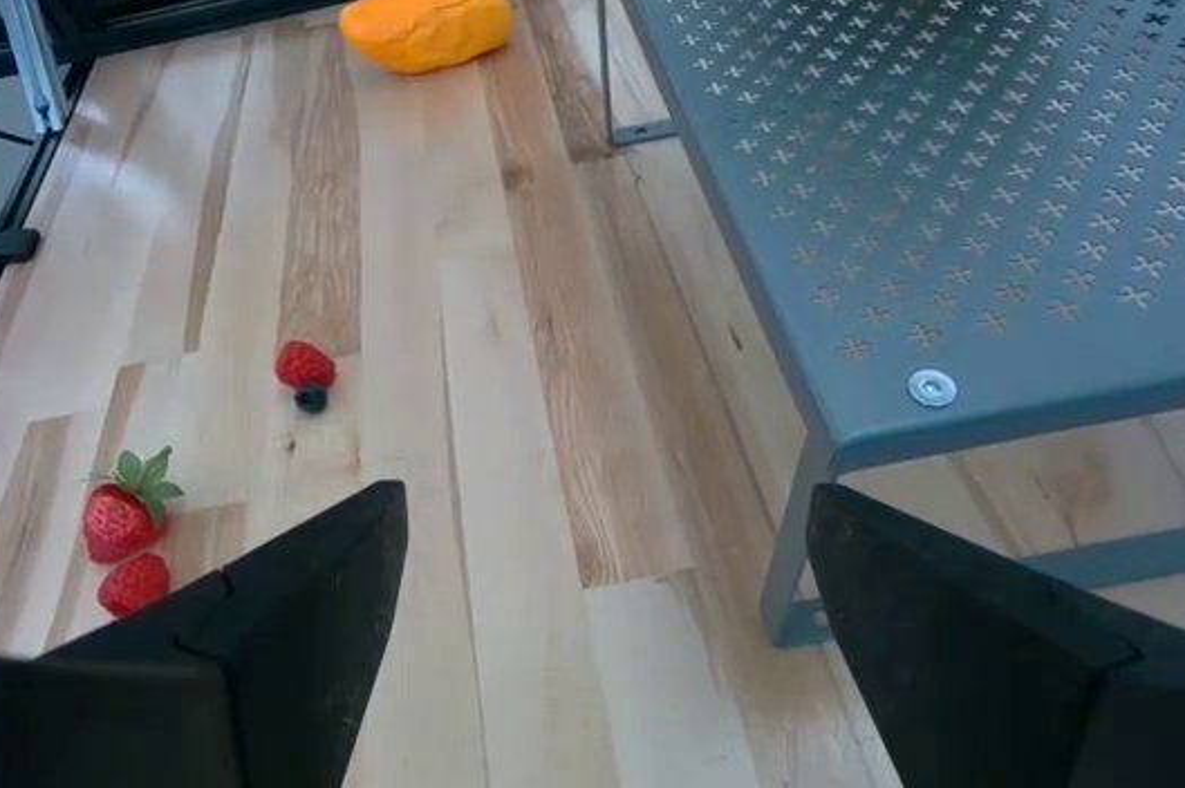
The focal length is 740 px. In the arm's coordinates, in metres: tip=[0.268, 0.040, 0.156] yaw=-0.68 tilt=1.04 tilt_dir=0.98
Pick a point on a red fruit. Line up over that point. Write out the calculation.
Red fruit: pixel (303, 363)
Spot straight below the gripper: (650, 759)
Offset right in the picture ~ -0.148 m
Offset up in the picture ~ 0.171 m
Picture right, in the arm's axes = (cos(yaw), sin(yaw)) = (cos(-0.68), sin(-0.68)) = (0.778, -0.629)
Picture up, in the arm's axes = (-sin(yaw), cos(yaw)) = (0.629, 0.778)
Move = offset right * picture right + offset up * picture up = -0.148 * (0.778, -0.629) + 0.171 * (0.629, 0.778) = (-0.008, 0.226) m
Goal = tip + move = (0.268, 0.040) + (-0.008, 0.226) = (0.260, 0.266) m
Distance to move = sqrt((-0.008)**2 + 0.226**2) = 0.226 m
Lined up before the move (within 0.02 m)? 0.226 >= 0.02, so no
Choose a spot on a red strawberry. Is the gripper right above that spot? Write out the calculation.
Red strawberry: pixel (133, 587)
Spot straight below the gripper: (650, 759)
Offset right in the picture ~ -0.195 m
Offset up in the picture ~ 0.063 m
Picture right, in the arm's axes = (cos(yaw), sin(yaw)) = (cos(-0.68), sin(-0.68)) = (0.778, -0.629)
Picture up, in the arm's axes = (-sin(yaw), cos(yaw)) = (0.629, 0.778)
Move = offset right * picture right + offset up * picture up = -0.195 * (0.778, -0.629) + 0.063 * (0.629, 0.778) = (-0.112, 0.172) m
Goal = tip + move = (0.268, 0.040) + (-0.112, 0.172) = (0.156, 0.212) m
Distance to move = sqrt((-0.112)**2 + 0.172**2) = 0.205 m
Lined up (within 0.02 m)? 0.205 >= 0.02, so no
